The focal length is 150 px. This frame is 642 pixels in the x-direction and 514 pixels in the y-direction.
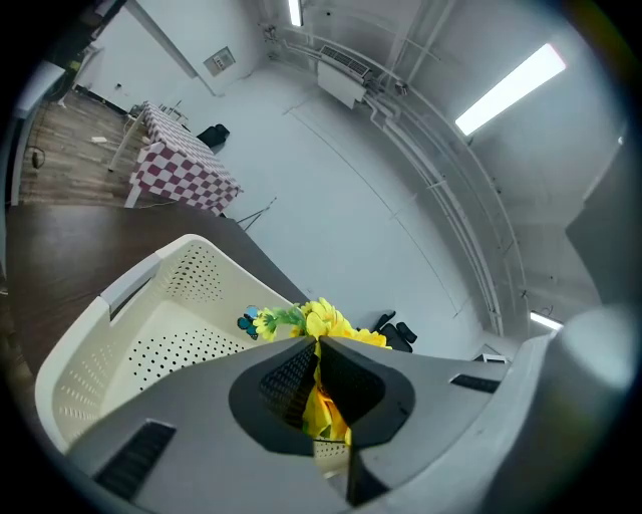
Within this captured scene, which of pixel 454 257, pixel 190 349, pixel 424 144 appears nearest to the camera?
pixel 190 349

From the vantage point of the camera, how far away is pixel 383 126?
1.60 metres

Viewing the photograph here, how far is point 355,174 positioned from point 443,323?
3119 millimetres

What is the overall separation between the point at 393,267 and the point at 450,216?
1.16 meters

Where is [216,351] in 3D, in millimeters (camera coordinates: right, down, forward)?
(-175, 162, 201)

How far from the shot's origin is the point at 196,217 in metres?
0.44

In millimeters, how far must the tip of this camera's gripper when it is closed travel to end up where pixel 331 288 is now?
2202

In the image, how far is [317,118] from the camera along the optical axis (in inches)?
78.21

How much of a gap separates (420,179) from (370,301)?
2.16 metres

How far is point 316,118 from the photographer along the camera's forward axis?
1987 mm

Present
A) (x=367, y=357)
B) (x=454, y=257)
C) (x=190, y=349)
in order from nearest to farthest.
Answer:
1. (x=367, y=357)
2. (x=190, y=349)
3. (x=454, y=257)

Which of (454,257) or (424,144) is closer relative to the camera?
(424,144)

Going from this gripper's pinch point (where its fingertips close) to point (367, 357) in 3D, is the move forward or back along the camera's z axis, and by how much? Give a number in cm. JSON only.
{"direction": "back", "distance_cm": 3.6}

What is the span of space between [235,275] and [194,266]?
0.212 feet

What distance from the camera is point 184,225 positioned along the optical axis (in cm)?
35.8

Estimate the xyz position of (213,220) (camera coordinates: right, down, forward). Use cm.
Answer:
(-42.2, -14.2, 51.9)

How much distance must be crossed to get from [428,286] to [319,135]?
10.050 ft

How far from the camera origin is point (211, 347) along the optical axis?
0.20 metres

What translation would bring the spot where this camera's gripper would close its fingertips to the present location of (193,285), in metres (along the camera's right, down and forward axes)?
(-0.209, -0.007, 0.088)

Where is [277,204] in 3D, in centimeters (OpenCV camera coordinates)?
(-63.5, -77.4, 214.8)

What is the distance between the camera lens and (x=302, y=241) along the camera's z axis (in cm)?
219.9

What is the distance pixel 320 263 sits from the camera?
7.307 feet

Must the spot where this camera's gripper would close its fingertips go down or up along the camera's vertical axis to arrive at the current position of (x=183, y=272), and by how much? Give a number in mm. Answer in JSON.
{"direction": "up", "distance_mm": 29}

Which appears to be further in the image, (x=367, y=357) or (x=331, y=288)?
(x=331, y=288)

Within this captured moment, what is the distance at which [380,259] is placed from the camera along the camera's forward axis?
2201 mm

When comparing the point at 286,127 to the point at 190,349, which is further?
the point at 286,127

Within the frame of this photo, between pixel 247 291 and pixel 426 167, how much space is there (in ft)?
7.70
